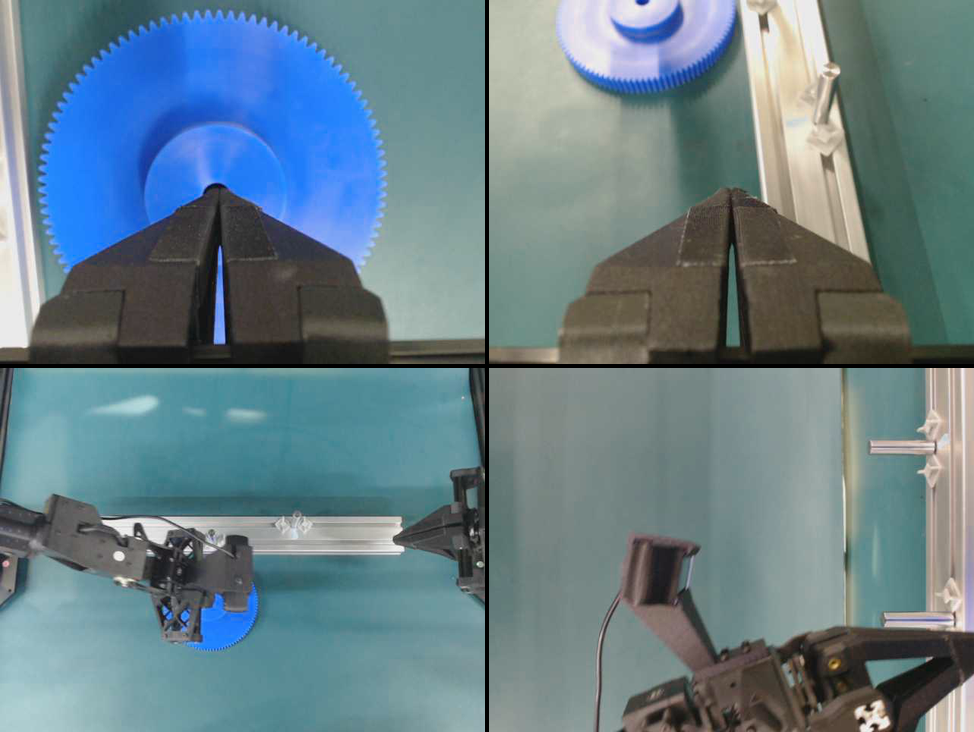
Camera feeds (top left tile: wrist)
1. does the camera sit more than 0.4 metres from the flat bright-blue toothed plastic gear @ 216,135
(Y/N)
N
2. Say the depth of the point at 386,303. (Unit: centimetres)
I'd say 25.4 centimetres.
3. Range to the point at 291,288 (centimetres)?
Around 8.9 centimetres.
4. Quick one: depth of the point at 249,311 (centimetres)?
Roughly 8.7 centimetres from the viewpoint.
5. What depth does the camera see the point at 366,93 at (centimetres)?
That's 23.5 centimetres.
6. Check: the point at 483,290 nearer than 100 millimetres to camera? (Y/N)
N
